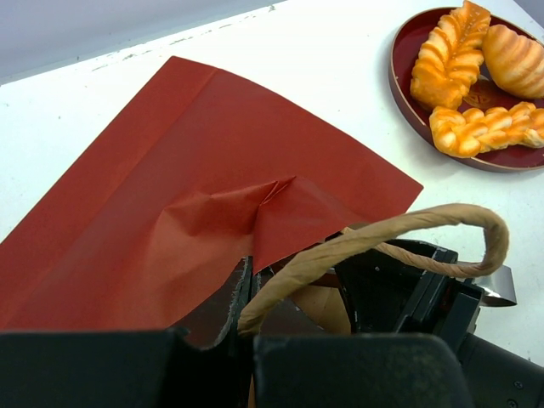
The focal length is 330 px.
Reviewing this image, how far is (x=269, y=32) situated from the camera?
49.2 centimetres

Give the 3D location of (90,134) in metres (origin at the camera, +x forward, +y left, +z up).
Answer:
(0.391, 0.222, 0.086)

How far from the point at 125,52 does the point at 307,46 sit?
257 mm

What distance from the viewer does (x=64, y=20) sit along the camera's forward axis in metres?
0.407

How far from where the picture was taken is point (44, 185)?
361 millimetres

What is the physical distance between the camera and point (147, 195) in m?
0.303

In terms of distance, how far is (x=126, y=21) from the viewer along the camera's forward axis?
0.447 metres

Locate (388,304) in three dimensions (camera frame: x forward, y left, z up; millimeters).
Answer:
(202, -68, -60)

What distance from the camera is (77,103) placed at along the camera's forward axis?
404mm

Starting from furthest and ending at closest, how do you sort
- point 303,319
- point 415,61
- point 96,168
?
1. point 415,61
2. point 96,168
3. point 303,319

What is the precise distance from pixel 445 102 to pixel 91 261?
1.488 feet

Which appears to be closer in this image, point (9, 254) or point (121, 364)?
point (121, 364)

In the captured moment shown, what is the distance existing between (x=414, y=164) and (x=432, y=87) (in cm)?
10.7

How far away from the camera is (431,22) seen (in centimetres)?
52.9

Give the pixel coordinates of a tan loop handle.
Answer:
[382, 237]

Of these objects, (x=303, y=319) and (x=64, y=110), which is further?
(x=64, y=110)

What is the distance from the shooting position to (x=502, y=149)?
18.07 inches

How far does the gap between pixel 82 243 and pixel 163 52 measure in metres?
0.295
